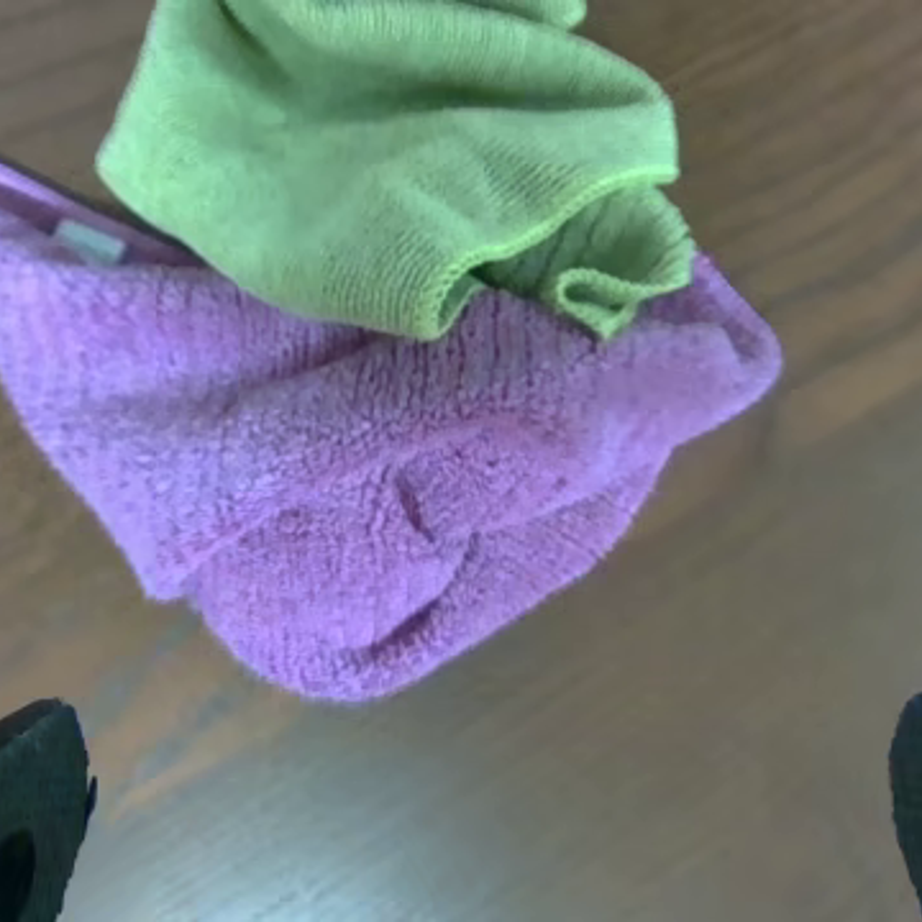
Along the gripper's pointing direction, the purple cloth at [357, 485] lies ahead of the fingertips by 10 centimetres.
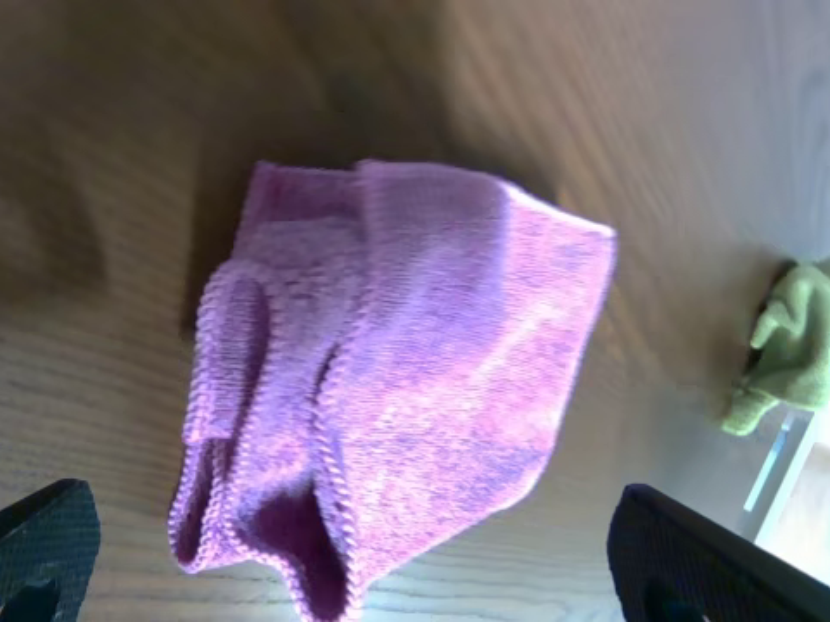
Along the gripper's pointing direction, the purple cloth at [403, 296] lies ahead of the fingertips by 5 centimetres.
